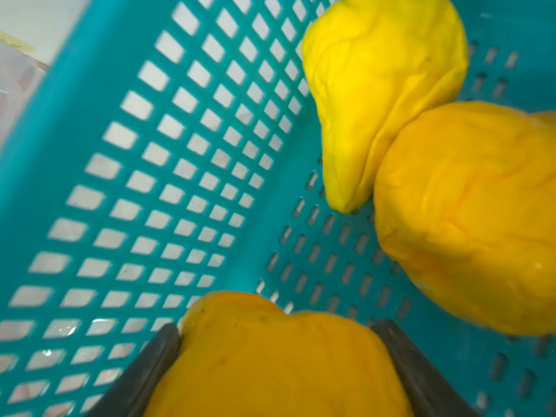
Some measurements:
Align with the teal basket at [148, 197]: left or right? left
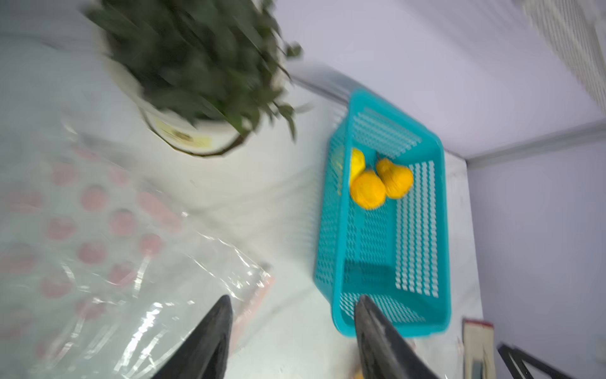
Align with the bright yellow fruit at [396, 175]: left or right? right
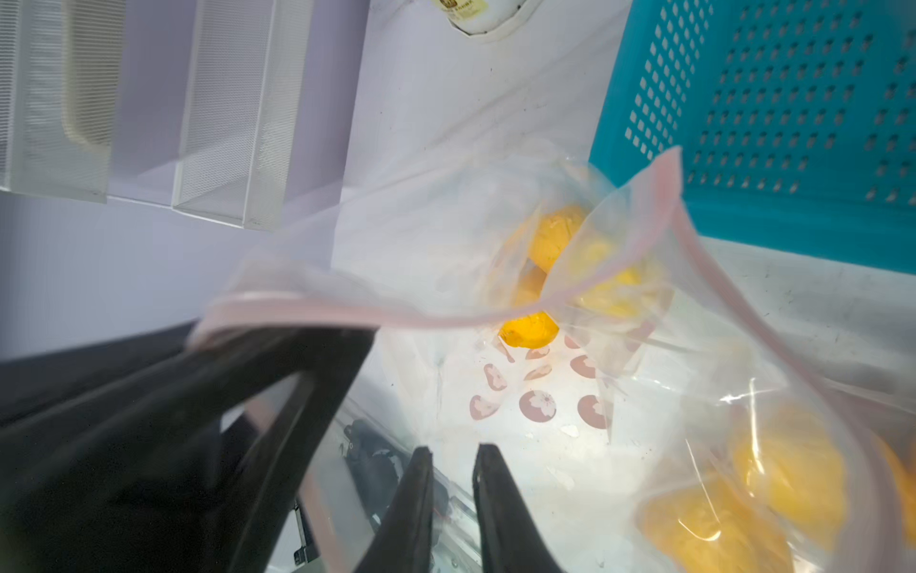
Align with the teal slotted plastic basket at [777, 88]: left or right? right
